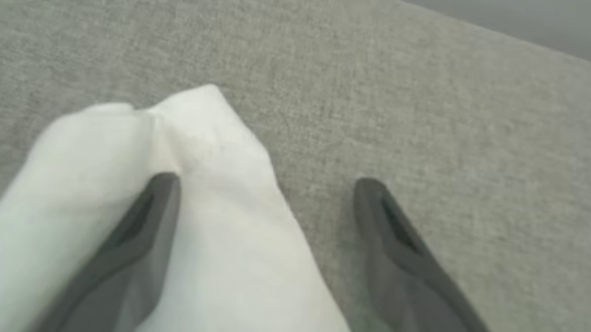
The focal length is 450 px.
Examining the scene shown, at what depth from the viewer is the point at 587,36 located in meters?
0.43

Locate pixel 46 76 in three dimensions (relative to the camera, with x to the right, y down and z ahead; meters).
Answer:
(-0.069, -0.025, 0.119)

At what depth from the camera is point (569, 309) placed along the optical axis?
0.12 m

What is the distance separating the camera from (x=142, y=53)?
12.9 centimetres

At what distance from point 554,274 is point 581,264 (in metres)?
0.01

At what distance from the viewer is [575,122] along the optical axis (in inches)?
6.38

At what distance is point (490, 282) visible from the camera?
122 millimetres

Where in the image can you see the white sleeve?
(219,295)

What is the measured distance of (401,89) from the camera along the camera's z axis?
0.15 m

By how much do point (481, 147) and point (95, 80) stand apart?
12.1 centimetres

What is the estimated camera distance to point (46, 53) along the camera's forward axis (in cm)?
12.4

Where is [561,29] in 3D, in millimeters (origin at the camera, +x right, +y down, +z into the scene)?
(246, -127, 427)

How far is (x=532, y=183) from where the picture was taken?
14.5cm
